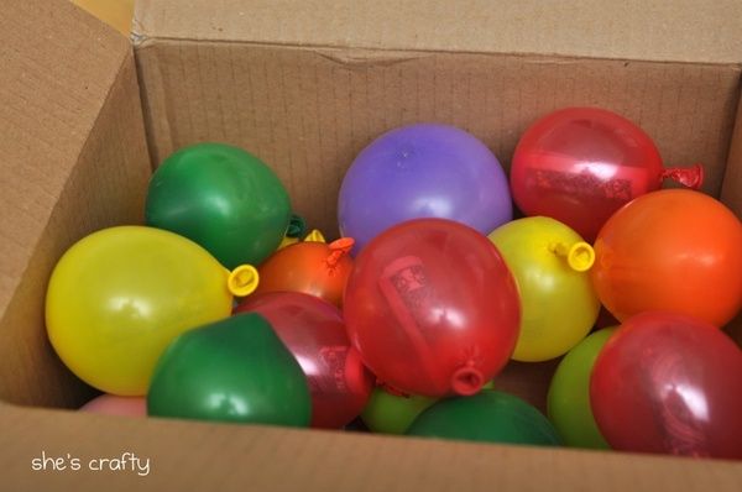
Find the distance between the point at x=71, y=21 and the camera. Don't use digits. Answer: Eighty-three centimetres.
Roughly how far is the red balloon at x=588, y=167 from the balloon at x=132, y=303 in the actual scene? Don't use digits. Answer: Twenty-eight centimetres.
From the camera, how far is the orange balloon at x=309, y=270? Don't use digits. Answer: Eighty-four centimetres.
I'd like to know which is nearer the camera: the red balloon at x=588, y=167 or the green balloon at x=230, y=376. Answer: The green balloon.
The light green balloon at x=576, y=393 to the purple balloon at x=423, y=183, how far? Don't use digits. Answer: Fifteen centimetres.
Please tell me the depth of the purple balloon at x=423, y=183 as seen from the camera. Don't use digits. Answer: Eighty-three centimetres.
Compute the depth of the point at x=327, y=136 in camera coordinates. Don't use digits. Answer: Eighty-nine centimetres.
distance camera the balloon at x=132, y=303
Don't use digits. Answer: Seventy-three centimetres.
